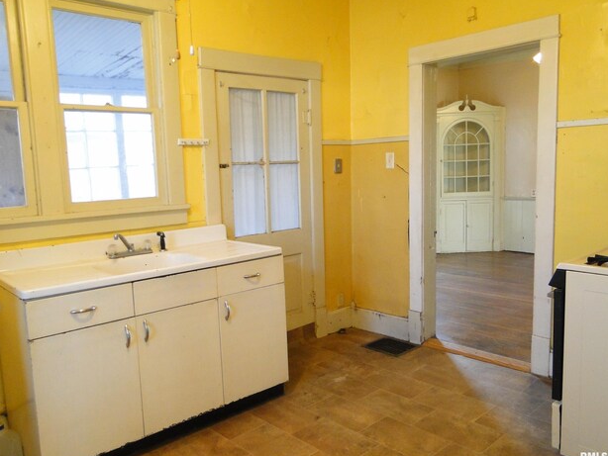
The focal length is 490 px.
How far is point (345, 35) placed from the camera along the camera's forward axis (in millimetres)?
4098

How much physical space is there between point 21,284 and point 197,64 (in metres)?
1.72

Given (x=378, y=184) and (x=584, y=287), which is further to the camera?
(x=378, y=184)

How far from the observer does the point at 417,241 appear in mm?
3802

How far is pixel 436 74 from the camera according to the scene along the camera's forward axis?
12.5ft

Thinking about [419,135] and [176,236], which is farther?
[419,135]

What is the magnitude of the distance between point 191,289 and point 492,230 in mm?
6141

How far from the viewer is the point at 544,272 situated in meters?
3.15

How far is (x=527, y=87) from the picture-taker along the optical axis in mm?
7209

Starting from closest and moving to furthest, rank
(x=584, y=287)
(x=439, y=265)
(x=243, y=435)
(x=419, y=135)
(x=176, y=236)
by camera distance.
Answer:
1. (x=584, y=287)
2. (x=243, y=435)
3. (x=176, y=236)
4. (x=419, y=135)
5. (x=439, y=265)

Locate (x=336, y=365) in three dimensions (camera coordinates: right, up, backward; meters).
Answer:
(0.23, -0.98, -3.51)

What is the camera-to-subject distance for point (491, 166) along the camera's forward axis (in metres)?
7.57

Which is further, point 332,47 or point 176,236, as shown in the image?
point 332,47

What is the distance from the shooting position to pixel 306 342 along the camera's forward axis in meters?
3.94

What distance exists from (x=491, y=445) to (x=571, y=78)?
2.14 metres

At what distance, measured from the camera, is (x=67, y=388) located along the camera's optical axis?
2155 millimetres

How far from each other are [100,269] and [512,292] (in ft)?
14.0

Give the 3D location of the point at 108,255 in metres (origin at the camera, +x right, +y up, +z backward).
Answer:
(-1.10, -0.16, -2.76)

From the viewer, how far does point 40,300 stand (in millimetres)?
2070

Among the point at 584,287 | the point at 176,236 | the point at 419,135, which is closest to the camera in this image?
the point at 584,287

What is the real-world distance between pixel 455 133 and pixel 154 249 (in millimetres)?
5829

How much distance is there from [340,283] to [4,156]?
104 inches

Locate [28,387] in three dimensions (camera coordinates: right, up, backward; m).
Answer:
(-1.19, -0.69, -2.13)
